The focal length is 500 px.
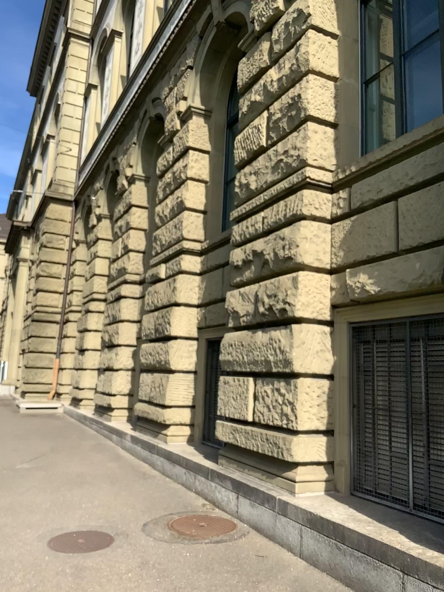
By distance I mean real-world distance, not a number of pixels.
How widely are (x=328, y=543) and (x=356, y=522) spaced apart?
0.25m

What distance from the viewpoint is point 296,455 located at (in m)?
4.48

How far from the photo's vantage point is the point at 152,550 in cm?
388

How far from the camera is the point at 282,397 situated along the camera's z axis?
4723mm

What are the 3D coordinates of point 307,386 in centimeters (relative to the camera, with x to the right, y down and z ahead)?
(79, 88, 453)

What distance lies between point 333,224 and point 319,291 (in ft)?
2.27

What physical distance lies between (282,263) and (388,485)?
7.24 feet

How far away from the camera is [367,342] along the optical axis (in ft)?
14.9

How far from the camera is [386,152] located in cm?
429

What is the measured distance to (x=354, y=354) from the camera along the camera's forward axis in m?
4.65

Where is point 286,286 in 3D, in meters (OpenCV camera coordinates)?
(0.64, -0.03, 4.88)

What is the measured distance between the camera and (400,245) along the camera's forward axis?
4062 mm

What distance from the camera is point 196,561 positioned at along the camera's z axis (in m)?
3.73

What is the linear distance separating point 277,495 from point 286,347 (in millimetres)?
1314

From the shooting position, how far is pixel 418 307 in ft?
13.1

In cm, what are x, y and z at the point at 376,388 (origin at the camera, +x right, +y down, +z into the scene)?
(138, 88, 440)
